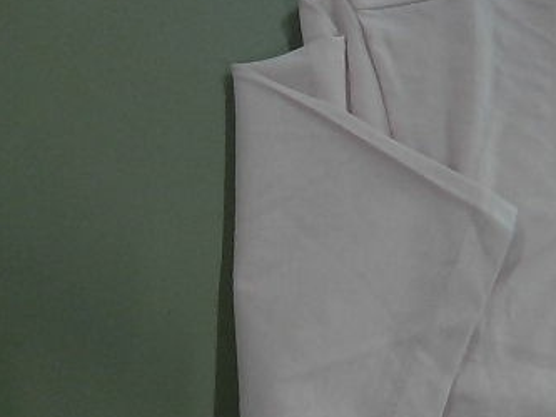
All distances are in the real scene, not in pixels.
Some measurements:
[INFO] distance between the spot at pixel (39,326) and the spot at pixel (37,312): 0.004 m
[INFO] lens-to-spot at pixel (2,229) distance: 0.257 m
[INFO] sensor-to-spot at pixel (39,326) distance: 0.250 m
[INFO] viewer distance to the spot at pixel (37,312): 0.251 m
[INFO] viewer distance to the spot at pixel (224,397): 0.256 m
